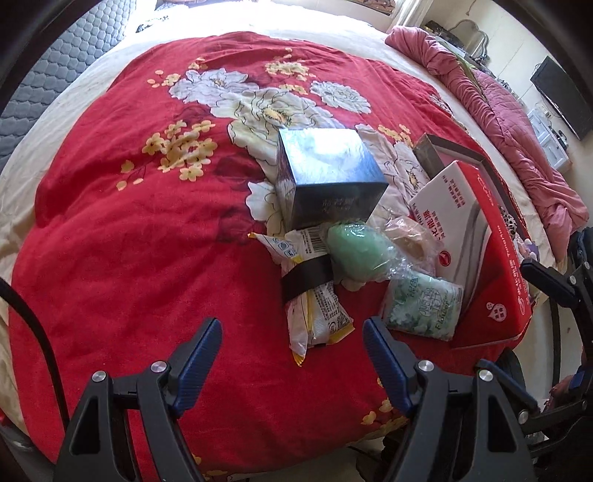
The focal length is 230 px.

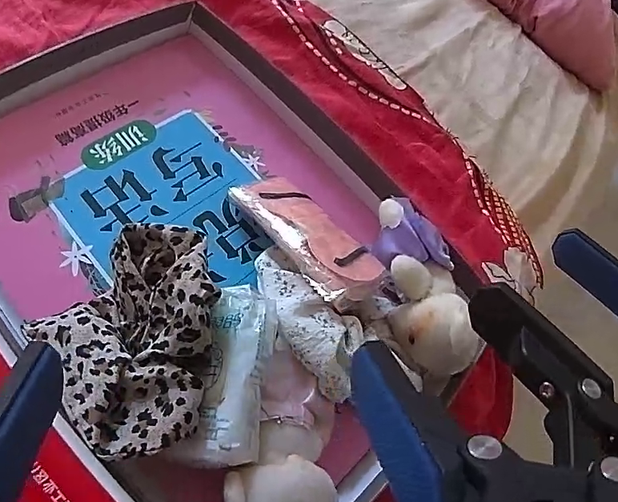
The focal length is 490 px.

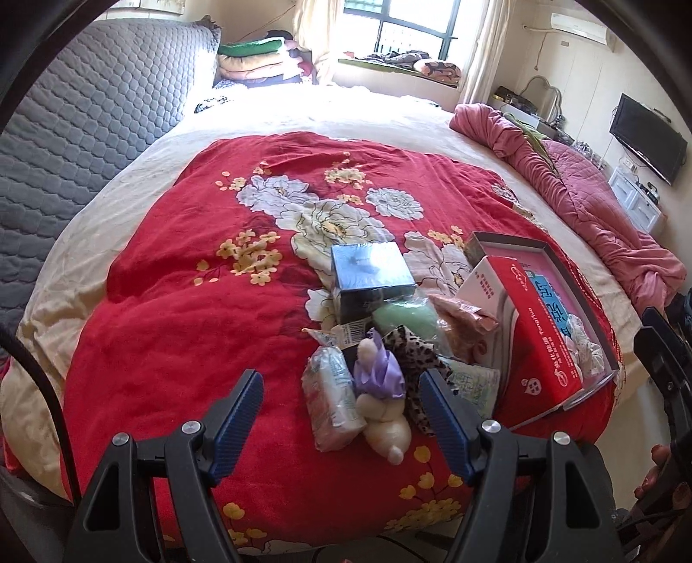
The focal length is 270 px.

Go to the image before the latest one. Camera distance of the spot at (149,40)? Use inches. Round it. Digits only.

12

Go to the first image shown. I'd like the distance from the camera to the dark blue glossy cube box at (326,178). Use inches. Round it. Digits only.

6

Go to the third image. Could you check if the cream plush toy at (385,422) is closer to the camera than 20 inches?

yes

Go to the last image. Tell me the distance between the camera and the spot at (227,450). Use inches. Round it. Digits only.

3

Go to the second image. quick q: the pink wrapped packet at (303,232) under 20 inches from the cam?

yes

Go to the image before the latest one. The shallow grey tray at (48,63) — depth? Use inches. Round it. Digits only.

10

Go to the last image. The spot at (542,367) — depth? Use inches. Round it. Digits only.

7

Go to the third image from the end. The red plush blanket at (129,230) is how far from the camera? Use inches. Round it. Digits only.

6

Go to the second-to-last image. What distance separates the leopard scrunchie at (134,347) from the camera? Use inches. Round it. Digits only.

8

